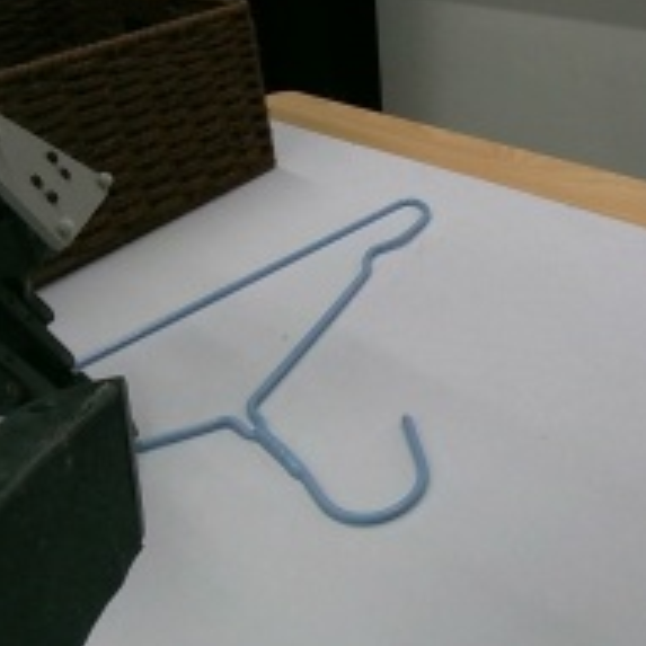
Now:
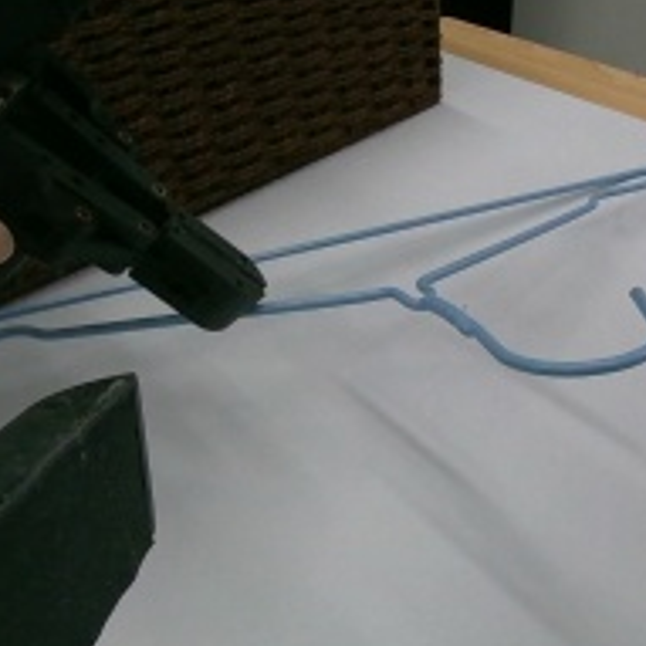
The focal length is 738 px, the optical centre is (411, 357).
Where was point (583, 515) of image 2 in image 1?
[370, 491]
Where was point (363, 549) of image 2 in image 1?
[186, 539]
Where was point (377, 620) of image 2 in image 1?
[194, 592]
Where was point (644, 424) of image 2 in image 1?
[425, 415]
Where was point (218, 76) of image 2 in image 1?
hidden
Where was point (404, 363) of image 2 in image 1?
[229, 388]
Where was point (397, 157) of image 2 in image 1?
[235, 217]
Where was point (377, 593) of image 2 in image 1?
[195, 572]
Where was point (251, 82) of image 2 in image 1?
[91, 161]
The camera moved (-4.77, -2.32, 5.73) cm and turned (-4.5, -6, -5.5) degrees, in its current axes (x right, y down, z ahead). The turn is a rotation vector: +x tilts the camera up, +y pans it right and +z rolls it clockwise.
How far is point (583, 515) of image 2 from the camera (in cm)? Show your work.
In image 1: (370, 491)
Lens distortion: small
Without the rotation = (370, 491) rotated by (4.5, 6, 5.5) degrees = (438, 431)
Parallax in x = 438 - 583 = -145 px
Pixels from centre = 438 - 411 = 27 px
Depth = (focal length × move right - pixels from centre × move ahead) / parallax = (738 × (-4.77) - 27 × 5.73) / (-145) = (-3520.26 - 154.71) / (-145) = -3674.97 / (-145) = 25.3 cm
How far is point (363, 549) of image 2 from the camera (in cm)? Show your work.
In image 1: (186, 539)
Lens distortion: small
Without the rotation = (186, 539) rotated by (4.5, 6, 5.5) degrees = (258, 457)
Parallax in x = 258 - 363 = -105 px
Pixels from centre = 258 - 411 = -153 px
Depth = (focal length × move right - pixels from centre × move ahead) / parallax = (738 × (-4.77) - (-153) × 5.73) / (-105) = (-3520.26 - (-876.69)) / (-105) = -2643.57 / (-105) = 25.2 cm
